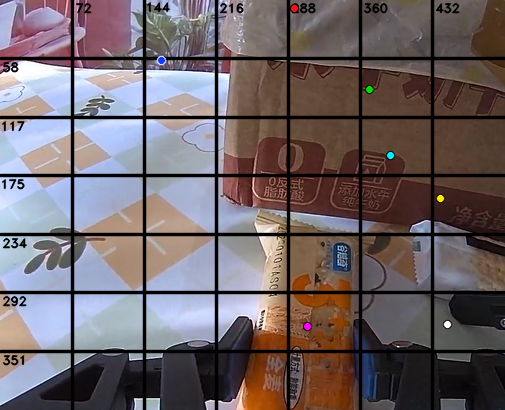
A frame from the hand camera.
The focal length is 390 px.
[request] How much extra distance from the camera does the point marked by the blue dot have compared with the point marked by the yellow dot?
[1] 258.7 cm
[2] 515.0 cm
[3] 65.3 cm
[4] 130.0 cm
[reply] [3] 65.3 cm
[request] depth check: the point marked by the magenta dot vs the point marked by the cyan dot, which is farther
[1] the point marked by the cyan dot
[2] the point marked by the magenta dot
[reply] [1] the point marked by the cyan dot
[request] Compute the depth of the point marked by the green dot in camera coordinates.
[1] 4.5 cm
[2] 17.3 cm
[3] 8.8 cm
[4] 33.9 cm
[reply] [2] 17.3 cm
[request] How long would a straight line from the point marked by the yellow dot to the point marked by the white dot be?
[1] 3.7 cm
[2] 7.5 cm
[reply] [2] 7.5 cm
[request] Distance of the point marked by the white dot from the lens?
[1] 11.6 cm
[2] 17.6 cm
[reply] [2] 17.6 cm
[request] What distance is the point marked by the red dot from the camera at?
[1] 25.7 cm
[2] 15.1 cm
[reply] [2] 15.1 cm
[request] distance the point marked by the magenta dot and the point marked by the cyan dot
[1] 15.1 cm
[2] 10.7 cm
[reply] [2] 10.7 cm
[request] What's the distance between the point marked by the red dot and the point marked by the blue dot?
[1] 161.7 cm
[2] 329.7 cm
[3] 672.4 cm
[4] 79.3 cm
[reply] [4] 79.3 cm
